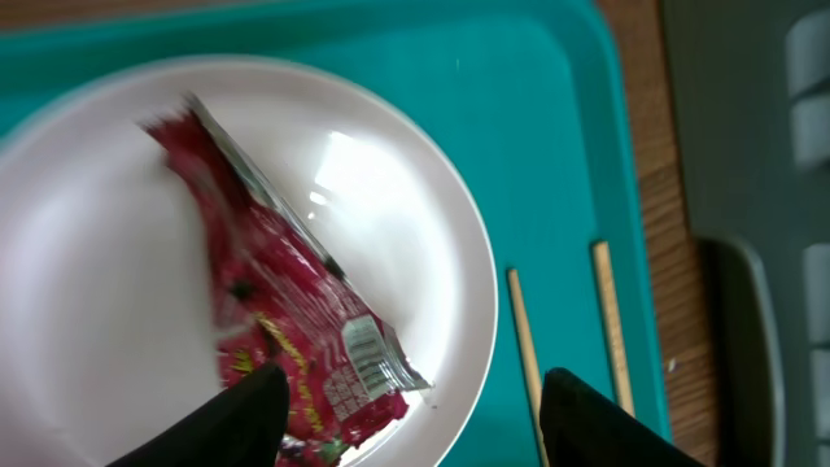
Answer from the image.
In image terms, the vertical direction the round white plate at (108,358) must move to reach the teal tray at (497,69) is up.
The side of the image the teal tray at (497,69) must move toward to reach the round white plate at (108,358) is the left.
